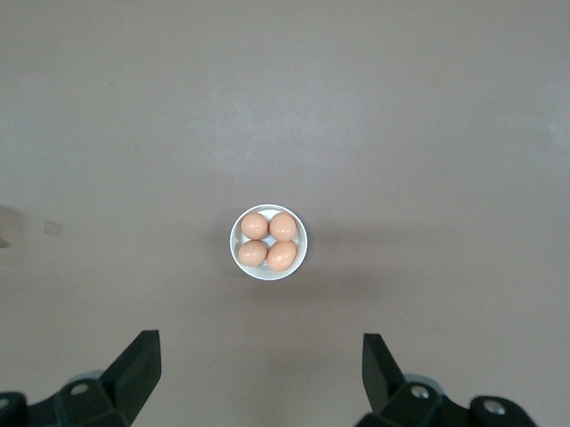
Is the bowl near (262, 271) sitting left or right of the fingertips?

left

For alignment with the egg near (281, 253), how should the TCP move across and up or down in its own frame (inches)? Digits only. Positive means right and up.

0.2, -1.7

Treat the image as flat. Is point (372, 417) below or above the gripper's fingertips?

below

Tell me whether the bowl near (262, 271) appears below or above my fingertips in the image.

above

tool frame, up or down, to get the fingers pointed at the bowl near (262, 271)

down

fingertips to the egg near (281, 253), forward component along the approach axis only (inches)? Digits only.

14.3

